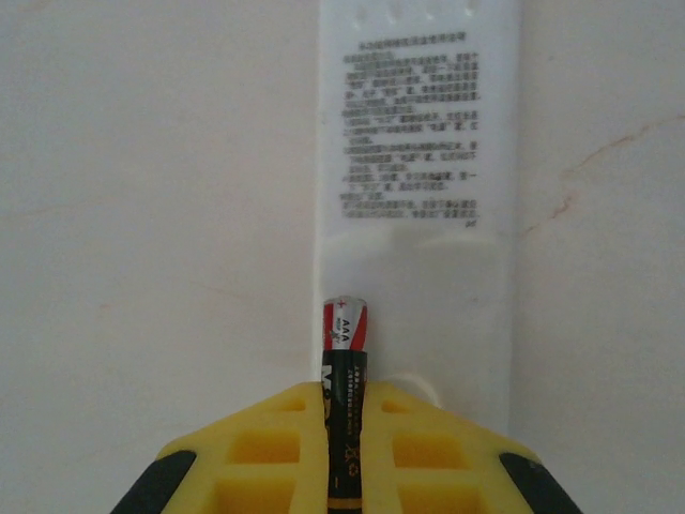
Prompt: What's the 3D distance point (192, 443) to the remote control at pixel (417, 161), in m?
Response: approximately 0.072 m

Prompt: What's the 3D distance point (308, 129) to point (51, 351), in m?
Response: approximately 0.118 m

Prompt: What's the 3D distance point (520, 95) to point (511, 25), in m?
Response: approximately 0.019 m

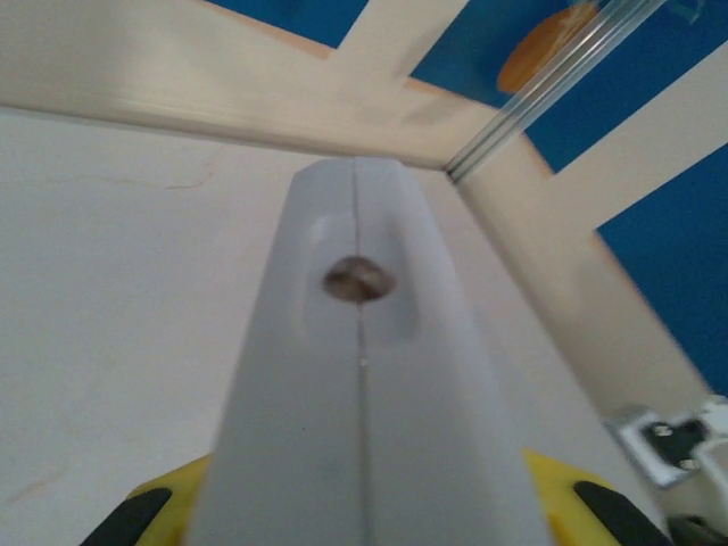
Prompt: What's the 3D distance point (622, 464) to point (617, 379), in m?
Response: approximately 0.133 m

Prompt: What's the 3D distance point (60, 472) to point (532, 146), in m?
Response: approximately 0.753 m

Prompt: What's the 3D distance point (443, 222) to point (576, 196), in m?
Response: approximately 0.227 m

